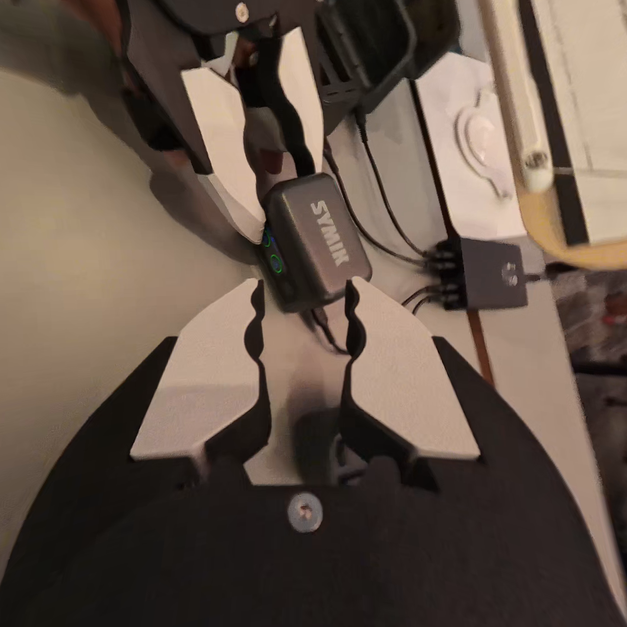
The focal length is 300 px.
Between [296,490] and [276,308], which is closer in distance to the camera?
[296,490]

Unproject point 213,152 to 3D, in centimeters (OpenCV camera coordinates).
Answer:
(-4.8, -7.7, 13.8)

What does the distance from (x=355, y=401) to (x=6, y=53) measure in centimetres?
26.0

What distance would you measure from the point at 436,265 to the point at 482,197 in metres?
0.136

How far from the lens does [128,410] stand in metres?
0.070

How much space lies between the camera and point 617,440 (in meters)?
1.915

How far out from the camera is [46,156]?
0.161 m

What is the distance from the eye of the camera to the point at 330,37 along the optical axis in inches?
8.08

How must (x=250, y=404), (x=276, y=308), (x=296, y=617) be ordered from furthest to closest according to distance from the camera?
(x=276, y=308), (x=250, y=404), (x=296, y=617)

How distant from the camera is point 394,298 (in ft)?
0.897

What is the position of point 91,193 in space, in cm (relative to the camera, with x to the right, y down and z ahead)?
(-13.1, -7.1, 17.0)

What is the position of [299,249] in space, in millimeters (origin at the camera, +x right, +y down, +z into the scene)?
(-8, -36, 167)

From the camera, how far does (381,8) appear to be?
0.622 ft

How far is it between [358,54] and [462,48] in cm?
25.8

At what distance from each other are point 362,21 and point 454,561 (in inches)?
11.32

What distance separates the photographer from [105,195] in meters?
0.173

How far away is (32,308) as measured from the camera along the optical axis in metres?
0.153

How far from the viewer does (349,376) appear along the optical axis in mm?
80

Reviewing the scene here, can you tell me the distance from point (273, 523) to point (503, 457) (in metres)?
0.047

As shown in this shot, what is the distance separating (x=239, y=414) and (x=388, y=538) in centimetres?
3.7

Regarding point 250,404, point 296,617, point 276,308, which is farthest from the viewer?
point 276,308

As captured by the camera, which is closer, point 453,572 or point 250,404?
point 453,572
